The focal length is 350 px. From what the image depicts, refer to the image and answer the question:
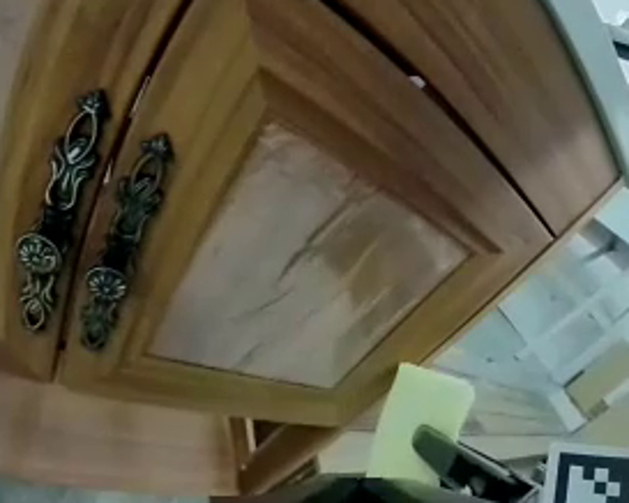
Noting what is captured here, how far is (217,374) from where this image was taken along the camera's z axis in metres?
0.253

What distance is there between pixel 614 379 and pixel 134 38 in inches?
91.69

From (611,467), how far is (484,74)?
9.60 inches

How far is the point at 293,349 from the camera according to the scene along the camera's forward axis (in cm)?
25.9

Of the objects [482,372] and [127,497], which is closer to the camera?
[127,497]

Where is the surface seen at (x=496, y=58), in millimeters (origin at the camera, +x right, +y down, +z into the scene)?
(87, -98, 152)

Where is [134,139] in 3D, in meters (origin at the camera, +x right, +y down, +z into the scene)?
(-0.077, -0.049, 0.143)

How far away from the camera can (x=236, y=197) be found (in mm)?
179

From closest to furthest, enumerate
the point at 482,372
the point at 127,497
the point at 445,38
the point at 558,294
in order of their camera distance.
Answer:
the point at 445,38 → the point at 127,497 → the point at 482,372 → the point at 558,294

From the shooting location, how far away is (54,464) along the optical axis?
348 millimetres

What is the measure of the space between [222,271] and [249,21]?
5.09 inches

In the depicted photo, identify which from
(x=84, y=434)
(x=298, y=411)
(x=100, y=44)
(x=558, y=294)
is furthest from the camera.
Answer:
(x=558, y=294)

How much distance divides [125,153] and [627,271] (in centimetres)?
226.5

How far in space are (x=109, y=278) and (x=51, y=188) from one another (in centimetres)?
5.4

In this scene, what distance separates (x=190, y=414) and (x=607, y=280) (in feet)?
6.971

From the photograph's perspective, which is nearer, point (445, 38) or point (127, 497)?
point (445, 38)

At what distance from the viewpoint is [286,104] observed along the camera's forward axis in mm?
152

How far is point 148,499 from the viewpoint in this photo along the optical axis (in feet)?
1.530

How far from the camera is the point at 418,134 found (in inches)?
6.74

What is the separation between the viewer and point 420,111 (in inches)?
6.45

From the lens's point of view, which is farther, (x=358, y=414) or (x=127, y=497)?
(x=127, y=497)

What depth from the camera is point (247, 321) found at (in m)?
0.232

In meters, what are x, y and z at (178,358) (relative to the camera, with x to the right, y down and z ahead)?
(-0.099, 0.074, 0.235)
